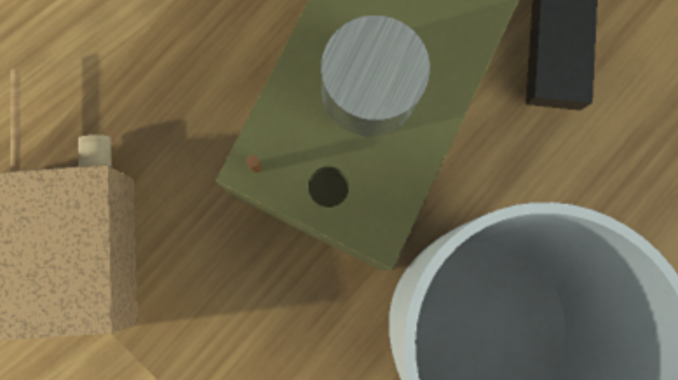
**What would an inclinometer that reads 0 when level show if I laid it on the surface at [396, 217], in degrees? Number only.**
0

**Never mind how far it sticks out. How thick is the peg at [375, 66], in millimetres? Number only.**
42

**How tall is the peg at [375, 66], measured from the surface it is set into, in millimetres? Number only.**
39

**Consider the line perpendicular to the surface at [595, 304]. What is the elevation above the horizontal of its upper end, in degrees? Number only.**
3

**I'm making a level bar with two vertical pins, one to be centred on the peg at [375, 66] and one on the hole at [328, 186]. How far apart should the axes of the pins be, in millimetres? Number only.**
47

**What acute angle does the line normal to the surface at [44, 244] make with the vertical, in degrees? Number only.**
0

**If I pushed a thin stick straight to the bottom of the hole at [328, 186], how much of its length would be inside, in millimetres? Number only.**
14

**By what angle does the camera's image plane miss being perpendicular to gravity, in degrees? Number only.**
6

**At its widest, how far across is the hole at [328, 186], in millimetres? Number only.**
18

